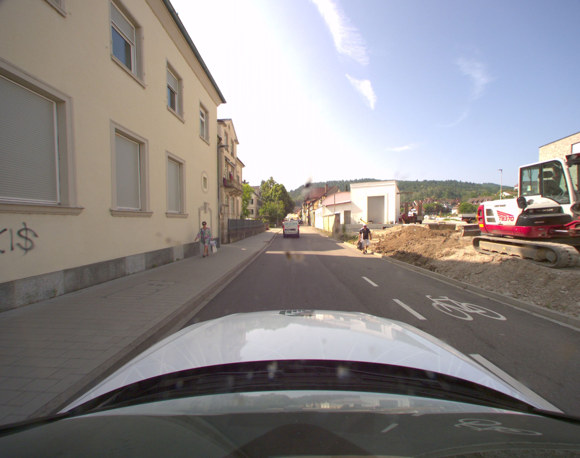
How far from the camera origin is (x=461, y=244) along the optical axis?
337 inches

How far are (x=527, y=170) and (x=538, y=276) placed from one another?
3380 mm

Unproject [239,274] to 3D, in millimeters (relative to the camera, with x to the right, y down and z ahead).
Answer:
(-1813, 1534, 7280)

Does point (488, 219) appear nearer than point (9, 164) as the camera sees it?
No

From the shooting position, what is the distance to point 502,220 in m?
5.99

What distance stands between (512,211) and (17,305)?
424 inches

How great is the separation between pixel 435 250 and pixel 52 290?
36.5 ft

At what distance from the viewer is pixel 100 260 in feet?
17.5

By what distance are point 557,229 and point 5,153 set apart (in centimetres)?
1165

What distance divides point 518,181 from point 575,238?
1.91m

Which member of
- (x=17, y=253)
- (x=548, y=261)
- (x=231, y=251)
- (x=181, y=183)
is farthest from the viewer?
(x=231, y=251)

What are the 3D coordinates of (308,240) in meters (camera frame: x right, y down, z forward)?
(1.34, 1.20, 20.23)

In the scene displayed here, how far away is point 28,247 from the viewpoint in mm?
3905

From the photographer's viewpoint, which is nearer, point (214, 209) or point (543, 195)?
point (543, 195)

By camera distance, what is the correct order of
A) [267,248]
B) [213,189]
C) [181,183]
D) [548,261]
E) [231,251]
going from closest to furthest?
1. [548,261]
2. [181,183]
3. [231,251]
4. [213,189]
5. [267,248]

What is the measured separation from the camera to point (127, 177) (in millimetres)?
6488

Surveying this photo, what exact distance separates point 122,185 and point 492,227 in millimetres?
10852

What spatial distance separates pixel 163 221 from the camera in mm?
7912

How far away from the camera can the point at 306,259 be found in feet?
32.9

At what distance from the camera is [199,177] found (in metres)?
11.0

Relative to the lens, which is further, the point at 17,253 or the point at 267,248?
the point at 267,248

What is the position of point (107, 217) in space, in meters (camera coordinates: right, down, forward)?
(-4.75, -0.25, 5.53)

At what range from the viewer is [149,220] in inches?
281
